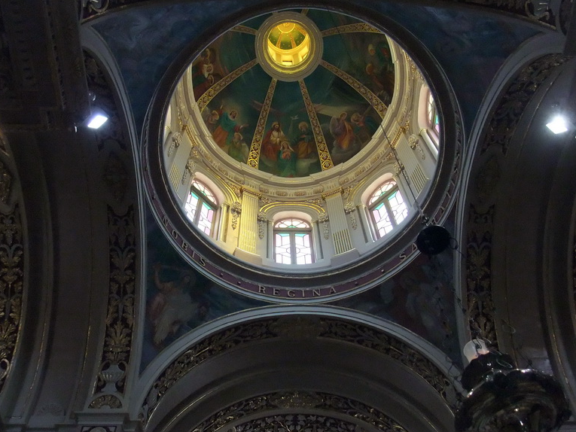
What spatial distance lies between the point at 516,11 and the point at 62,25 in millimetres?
4423

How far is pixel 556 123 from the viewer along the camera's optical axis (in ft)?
26.3

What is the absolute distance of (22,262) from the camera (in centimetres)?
932

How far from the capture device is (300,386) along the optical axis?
11.2 meters

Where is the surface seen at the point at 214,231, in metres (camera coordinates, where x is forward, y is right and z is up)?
(13.07, -1.61, -0.34)

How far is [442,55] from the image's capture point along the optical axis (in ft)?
30.6

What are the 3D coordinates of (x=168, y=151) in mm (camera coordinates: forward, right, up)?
(12423, -2474, 1326)

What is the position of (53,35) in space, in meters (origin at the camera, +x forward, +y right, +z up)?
(5.24, -2.03, 1.55)

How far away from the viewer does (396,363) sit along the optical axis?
1042 cm

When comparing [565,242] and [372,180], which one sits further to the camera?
[372,180]

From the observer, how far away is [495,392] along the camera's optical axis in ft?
18.2

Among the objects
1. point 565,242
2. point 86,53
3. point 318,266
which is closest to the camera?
point 86,53

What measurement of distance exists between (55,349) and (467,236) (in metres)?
6.85

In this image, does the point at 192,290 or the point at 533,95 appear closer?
the point at 533,95

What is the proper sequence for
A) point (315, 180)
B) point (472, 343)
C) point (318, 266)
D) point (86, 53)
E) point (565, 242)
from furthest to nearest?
point (315, 180) > point (318, 266) > point (565, 242) > point (86, 53) > point (472, 343)

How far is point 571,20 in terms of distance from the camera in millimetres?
5543

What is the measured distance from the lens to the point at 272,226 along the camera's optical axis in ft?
46.5

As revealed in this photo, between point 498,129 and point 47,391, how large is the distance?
311 inches

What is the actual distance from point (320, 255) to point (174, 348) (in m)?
4.48

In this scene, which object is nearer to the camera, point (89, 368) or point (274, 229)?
point (89, 368)

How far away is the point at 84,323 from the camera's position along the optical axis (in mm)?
9472

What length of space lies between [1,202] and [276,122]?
915cm

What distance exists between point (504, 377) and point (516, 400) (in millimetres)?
232
